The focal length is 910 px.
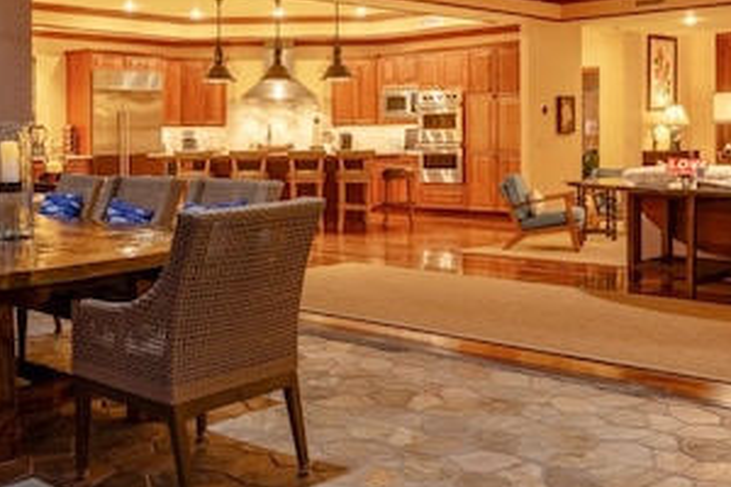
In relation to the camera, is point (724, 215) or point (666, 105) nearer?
point (724, 215)

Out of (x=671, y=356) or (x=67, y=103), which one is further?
(x=67, y=103)

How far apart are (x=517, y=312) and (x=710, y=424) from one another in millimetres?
2121

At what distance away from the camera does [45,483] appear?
9.71ft

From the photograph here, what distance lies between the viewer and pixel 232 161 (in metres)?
10.9

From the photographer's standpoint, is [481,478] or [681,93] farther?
[681,93]

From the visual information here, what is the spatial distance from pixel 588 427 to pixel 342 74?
27.7 ft

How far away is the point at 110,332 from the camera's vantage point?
9.14 ft

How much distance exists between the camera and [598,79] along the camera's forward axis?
13.6 metres

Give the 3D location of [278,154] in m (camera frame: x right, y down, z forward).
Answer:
(-1.04, -1.06, 10.76)

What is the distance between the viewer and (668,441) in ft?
11.7

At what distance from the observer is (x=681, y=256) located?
277 inches

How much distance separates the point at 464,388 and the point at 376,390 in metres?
0.39

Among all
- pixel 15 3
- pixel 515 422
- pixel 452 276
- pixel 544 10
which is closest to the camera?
pixel 515 422

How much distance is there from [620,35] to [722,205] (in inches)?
309

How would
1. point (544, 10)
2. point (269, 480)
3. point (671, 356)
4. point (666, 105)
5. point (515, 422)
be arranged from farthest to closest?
point (666, 105)
point (544, 10)
point (671, 356)
point (515, 422)
point (269, 480)

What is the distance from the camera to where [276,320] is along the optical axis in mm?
2949

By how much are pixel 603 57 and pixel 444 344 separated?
9.65m

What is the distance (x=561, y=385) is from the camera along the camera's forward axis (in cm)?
427

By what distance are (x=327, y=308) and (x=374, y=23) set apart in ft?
25.2

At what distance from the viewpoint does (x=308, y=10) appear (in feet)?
39.0

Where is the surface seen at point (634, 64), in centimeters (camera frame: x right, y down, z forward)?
(395, -269, 1403)

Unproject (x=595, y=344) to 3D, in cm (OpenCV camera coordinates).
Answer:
(117, 51, 503)
